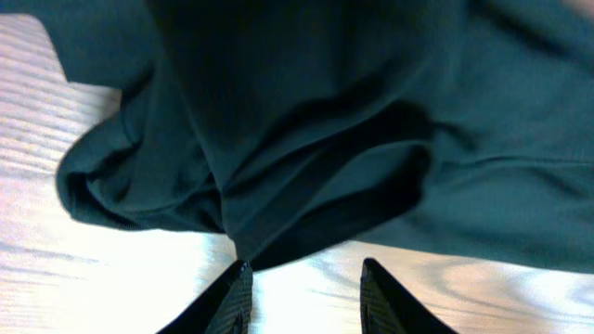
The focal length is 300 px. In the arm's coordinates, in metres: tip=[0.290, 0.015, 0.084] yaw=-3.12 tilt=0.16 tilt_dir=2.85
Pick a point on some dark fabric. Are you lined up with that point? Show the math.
Dark fabric: pixel (368, 89)
Spot straight below the gripper: (273, 148)
Gap right in the image ≈ 0.042 m
Gap up in the image ≈ 0.040 m
Image right, in the arm's axes = (cos(yaw), sin(yaw)) = (cos(-3.12), sin(-3.12)) = (-1.000, -0.022)
Image up, in the arm's axes = (-sin(yaw), cos(yaw)) = (0.022, -1.000)
Move = gap right × image right + gap up × image up = 0.042 × (-1.000, -0.022) + 0.040 × (0.022, -1.000) = (-0.041, -0.041) m
New position = tip + move = (0.290, 0.015) + (-0.041, -0.041) = (0.249, -0.026) m
Distance to move = √((-0.041)² + (-0.041)²) = 0.058 m
Lined up (within 0.02 m)? 0.058 ≥ 0.02, so no
